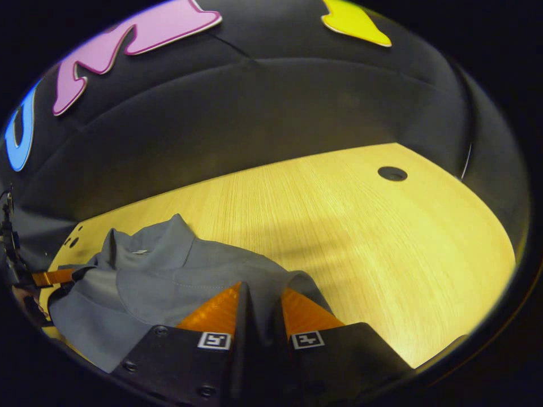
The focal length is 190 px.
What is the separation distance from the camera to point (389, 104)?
273mm

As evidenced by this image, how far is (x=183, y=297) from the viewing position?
144 millimetres

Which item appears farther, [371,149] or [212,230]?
[371,149]

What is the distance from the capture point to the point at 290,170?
32.4 centimetres

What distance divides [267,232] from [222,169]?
0.667ft

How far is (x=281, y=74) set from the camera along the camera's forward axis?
0.214m

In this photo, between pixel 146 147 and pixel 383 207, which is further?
pixel 146 147

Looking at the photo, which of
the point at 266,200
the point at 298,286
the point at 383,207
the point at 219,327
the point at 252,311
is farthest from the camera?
the point at 266,200

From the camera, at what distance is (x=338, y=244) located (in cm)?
17.4

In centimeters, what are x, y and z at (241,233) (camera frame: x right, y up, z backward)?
(-3.7, -4.2, -21.8)

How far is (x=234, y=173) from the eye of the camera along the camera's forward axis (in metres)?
0.360

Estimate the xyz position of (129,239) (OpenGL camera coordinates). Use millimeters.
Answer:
(-231, -66, -224)

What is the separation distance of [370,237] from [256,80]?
28.6 centimetres

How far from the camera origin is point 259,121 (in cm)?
27.9

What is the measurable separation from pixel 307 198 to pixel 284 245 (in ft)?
0.293

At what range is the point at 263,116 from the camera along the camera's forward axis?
27.3 centimetres

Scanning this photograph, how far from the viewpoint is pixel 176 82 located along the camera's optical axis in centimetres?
18.3

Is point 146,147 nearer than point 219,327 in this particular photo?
No

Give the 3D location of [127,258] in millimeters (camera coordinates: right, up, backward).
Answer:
(-213, -93, -195)

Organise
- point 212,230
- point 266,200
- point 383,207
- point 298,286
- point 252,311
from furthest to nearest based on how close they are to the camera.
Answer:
point 266,200 > point 212,230 > point 383,207 > point 298,286 > point 252,311

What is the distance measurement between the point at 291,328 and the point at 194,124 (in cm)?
31.9

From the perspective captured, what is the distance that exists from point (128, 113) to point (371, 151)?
47.5 cm

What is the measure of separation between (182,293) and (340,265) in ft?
0.520
